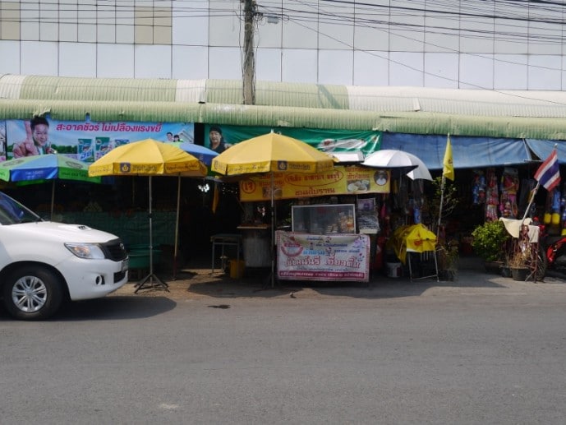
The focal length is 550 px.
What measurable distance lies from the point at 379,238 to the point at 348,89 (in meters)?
5.27

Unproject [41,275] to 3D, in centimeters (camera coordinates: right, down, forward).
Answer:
(-323, 85, 743)

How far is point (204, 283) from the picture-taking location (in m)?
11.1

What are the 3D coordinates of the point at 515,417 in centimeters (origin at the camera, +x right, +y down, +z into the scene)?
(182, 160, 434)

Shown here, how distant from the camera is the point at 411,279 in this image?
1146 centimetres

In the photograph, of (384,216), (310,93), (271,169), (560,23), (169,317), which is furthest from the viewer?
(560,23)

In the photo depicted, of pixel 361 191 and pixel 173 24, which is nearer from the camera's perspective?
pixel 361 191

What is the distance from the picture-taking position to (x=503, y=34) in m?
20.5

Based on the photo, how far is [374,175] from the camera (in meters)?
10.7

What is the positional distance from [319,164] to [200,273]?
4.22 m

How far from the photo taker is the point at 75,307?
27.9 feet

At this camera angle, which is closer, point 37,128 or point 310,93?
point 37,128

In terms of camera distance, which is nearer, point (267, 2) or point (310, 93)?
point (310, 93)

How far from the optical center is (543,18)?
67.7ft

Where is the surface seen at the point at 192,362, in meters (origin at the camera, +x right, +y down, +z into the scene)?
(-0.92, 1.52, 5.62)

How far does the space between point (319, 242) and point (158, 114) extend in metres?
4.76

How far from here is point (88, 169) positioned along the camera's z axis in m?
10.8

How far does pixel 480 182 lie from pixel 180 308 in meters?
8.18

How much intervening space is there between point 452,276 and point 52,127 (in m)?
9.12

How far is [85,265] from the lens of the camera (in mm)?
7486

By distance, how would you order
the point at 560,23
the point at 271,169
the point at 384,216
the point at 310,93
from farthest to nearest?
the point at 560,23 → the point at 310,93 → the point at 384,216 → the point at 271,169

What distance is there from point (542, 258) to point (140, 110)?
30.1 feet

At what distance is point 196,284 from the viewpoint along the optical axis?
428 inches
